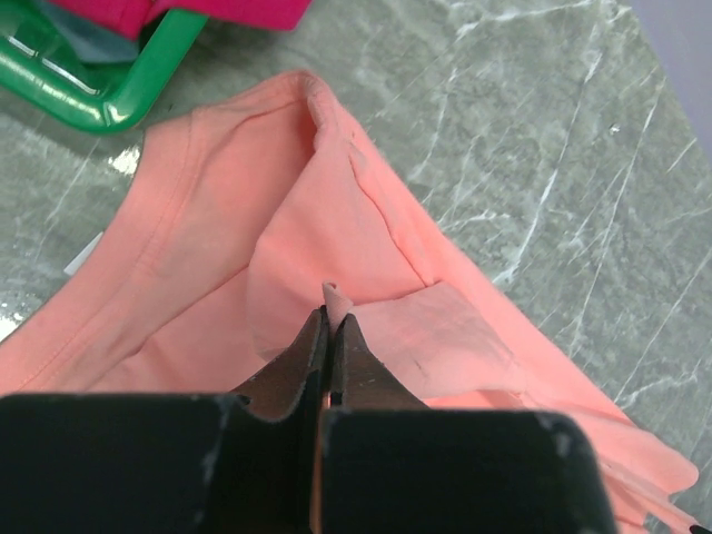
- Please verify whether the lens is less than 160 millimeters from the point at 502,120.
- No.
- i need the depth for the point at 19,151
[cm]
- 18.8 centimeters.
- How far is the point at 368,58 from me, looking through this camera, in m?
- 0.263 meters.
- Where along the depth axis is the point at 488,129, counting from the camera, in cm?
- 31.8 centimeters.
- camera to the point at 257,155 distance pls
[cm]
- 23.7 centimeters.
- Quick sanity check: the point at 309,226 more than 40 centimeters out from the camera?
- No.
